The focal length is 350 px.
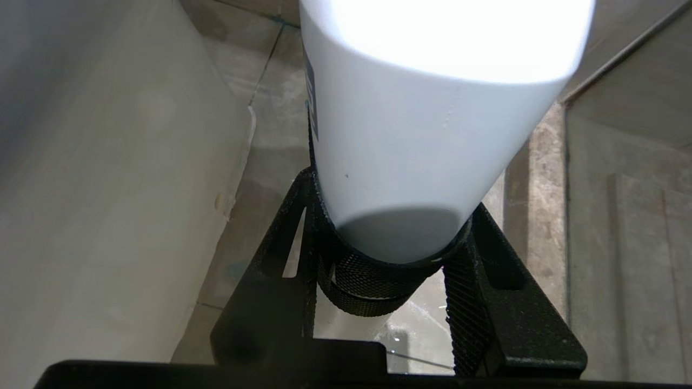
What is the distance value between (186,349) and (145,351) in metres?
0.060

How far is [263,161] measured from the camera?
39.9 centimetres

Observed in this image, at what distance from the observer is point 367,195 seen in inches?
2.72

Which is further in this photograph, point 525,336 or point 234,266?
point 234,266

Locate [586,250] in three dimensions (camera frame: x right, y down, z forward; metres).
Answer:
(0.253, 0.060, 0.367)

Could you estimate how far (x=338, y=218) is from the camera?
3.22 inches

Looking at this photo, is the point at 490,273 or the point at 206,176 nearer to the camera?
the point at 490,273

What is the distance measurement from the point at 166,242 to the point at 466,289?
0.805 feet

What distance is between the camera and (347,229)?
0.083m

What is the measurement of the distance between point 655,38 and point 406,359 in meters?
0.381

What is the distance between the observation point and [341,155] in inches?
2.60

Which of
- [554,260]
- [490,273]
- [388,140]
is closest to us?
[388,140]

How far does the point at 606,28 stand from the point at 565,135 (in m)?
0.120

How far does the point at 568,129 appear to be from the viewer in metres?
0.421

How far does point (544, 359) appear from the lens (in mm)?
64

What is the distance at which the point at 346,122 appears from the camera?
2.33 inches

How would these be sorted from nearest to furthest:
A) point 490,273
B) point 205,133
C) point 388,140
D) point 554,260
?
1. point 388,140
2. point 490,273
3. point 205,133
4. point 554,260

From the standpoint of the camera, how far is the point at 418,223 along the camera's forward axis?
7.3 centimetres

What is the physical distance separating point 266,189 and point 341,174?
332mm

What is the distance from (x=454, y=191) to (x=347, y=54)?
0.032 meters

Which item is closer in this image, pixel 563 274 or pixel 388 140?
pixel 388 140

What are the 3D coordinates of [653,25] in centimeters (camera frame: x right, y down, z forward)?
(27.7, -15.3, 31.4)

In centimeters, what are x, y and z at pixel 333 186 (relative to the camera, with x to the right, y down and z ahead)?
(-0.3, -0.2, 7.6)
